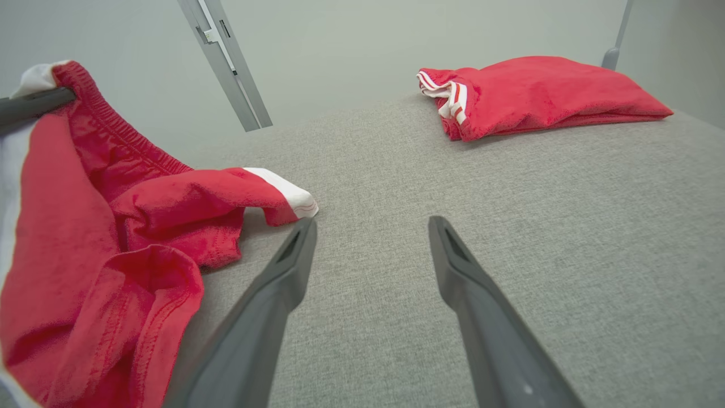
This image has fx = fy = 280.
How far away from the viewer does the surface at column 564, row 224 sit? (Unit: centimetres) 18.1 cm
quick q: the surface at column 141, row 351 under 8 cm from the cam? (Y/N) N
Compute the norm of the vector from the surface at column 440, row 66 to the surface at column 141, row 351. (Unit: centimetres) 76.8 cm
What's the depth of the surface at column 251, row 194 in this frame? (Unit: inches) 7.7 in
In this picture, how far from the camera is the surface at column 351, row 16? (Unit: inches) 24.2 in
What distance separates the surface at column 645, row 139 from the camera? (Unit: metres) 0.232 m
